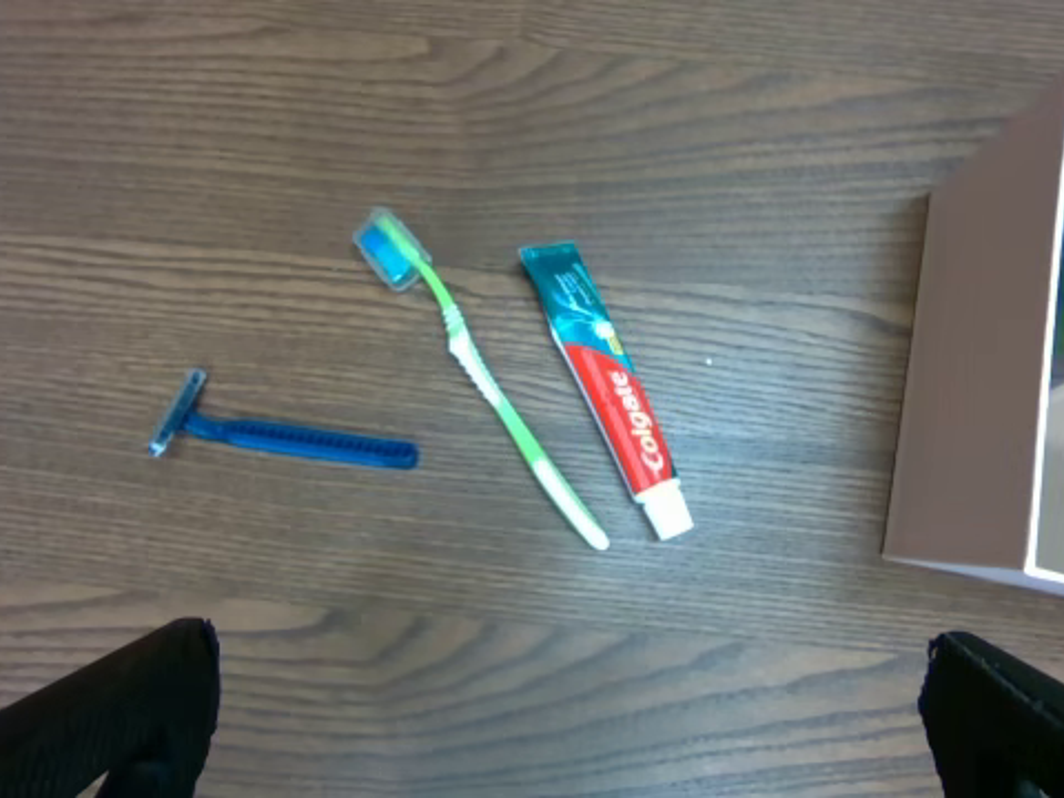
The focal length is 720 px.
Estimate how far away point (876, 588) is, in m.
0.321
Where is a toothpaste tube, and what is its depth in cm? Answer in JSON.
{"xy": [586, 340], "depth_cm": 32.1}
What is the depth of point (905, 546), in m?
0.304
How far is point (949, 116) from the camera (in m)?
0.363
